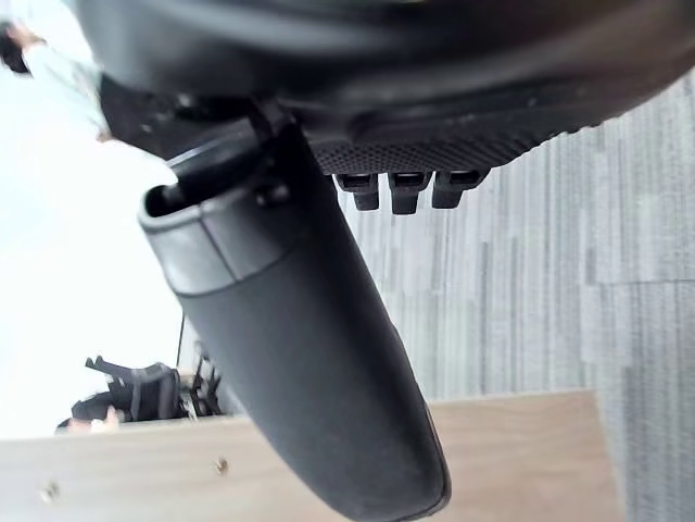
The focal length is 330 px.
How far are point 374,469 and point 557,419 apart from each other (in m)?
0.46

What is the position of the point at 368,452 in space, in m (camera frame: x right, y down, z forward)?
(0.003, 0.037, 0.065)

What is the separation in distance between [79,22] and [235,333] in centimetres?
4.5

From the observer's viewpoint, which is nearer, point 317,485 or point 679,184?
point 317,485

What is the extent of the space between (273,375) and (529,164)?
33.62 inches

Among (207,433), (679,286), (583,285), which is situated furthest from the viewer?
(583,285)

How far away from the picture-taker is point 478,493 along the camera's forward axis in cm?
31.6

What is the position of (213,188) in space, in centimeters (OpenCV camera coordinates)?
(-2.1, -1.2, 4.9)

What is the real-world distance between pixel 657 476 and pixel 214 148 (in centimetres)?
75.4

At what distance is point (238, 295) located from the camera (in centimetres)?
4.9

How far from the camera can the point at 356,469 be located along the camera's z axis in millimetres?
66

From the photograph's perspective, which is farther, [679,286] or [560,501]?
[679,286]

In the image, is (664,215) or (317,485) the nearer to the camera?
(317,485)

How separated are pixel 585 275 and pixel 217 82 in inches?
29.36

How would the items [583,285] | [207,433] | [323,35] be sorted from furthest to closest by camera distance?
[583,285] → [207,433] → [323,35]

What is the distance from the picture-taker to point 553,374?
65.6 centimetres

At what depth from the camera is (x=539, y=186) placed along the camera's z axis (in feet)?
2.40

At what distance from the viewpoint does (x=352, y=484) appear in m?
0.07

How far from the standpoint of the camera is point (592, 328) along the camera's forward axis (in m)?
0.61

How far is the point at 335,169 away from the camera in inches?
2.82

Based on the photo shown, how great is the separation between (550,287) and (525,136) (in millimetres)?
728

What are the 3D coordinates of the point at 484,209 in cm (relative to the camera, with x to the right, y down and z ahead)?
(33.2, -14.5, 84.0)

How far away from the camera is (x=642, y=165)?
1.896ft
